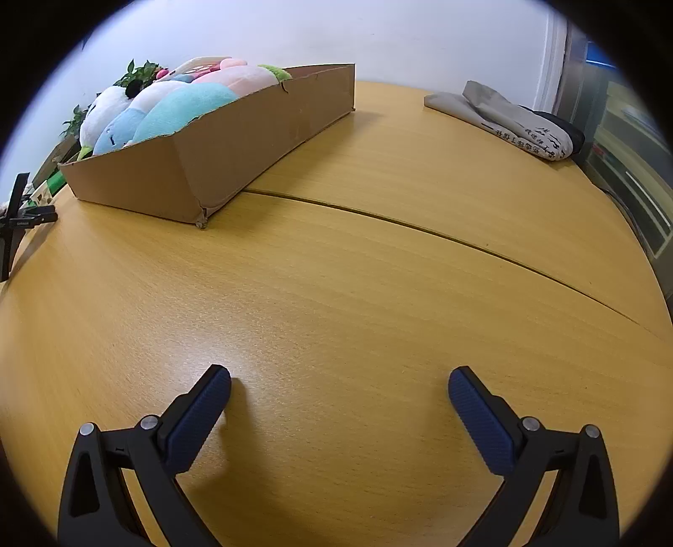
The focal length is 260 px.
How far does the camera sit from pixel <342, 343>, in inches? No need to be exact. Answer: 5
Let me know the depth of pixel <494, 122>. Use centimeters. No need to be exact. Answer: 35
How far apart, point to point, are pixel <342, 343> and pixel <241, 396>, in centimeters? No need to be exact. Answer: 6
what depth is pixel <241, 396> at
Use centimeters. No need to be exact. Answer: 11
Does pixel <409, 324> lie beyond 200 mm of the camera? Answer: No
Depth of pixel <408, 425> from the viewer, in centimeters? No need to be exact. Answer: 10
